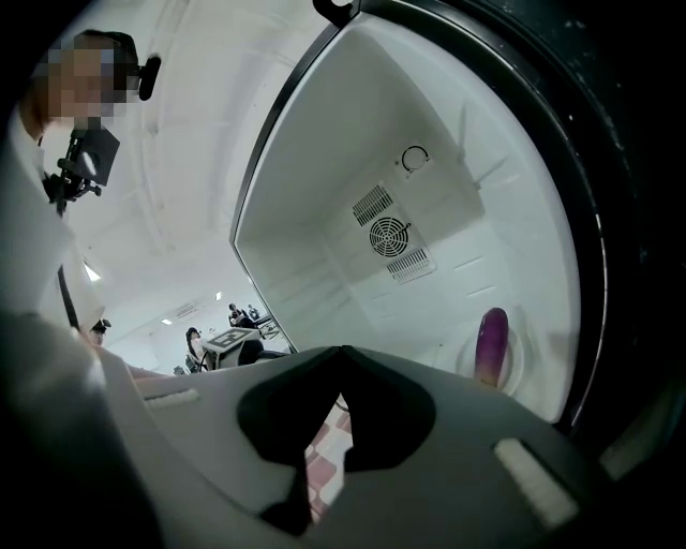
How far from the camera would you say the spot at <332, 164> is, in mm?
225 mm
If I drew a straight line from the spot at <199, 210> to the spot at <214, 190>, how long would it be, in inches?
25.8 in
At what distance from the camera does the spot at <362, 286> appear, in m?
0.428 m
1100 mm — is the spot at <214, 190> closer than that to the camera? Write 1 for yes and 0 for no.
0
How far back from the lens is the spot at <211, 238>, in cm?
337.9 cm
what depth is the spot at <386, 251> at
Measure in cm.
34.8 cm
